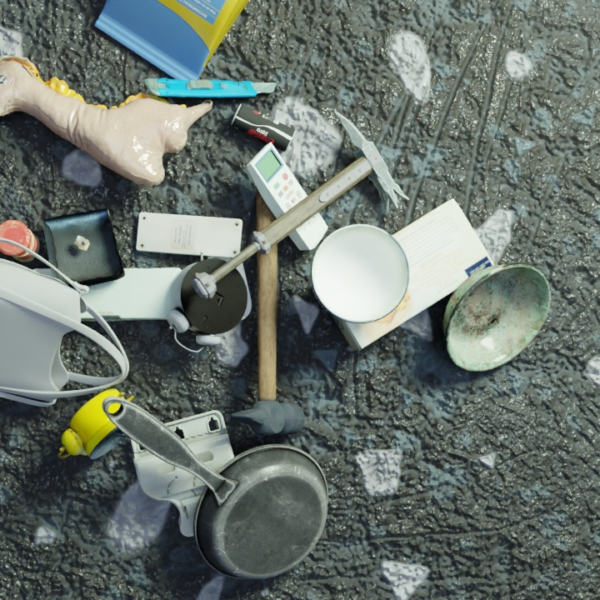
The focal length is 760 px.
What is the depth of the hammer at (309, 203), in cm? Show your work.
Opposite edges: (192, 284), (395, 182)
Real size across the line of sight ≈ 28.2 cm
Apparent size = √((395 − 192)² + (284 − 182)²) = 227 px
Distance from the camera = focal length × real size / apparent size = 760 × 28.2 / 227 = 94.4 cm
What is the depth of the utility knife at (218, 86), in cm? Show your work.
Opposite edges: (145, 86), (274, 90)
Real size across the line of sight ≈ 16.8 cm
Apparent size = √((274 − 145)² + (90 − 86)²) = 129 px
Distance from the camera = focal length × real size / apparent size = 760 × 16.8 / 129 = 99.0 cm
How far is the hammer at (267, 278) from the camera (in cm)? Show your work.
Opposite edges: (256, 194), (292, 433)
Real size across the line of sight ≈ 30.8 cm
Apparent size = √((292 − 256)² + (433 − 194)²) = 242 px
Distance from the camera = focal length × real size / apparent size = 760 × 30.8 / 242 = 96.7 cm
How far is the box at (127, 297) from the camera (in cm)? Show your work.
Opposite edges: (83, 295), (180, 293)
Real size across the line of sight ≈ 12.5 cm
Apparent size = √((180 − 83)² + (295 − 293)²) = 97 px
Distance from the camera = focal length × real size / apparent size = 760 × 12.5 / 97 = 97.9 cm
